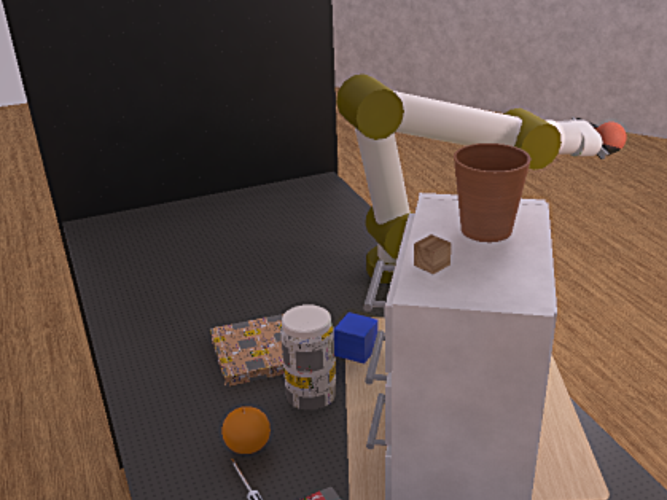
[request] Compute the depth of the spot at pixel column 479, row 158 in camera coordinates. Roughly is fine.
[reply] 95 centimeters.
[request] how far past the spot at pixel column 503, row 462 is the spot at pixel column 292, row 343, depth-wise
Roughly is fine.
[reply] 25 centimeters.
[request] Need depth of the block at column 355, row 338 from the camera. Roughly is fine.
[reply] 129 centimeters.
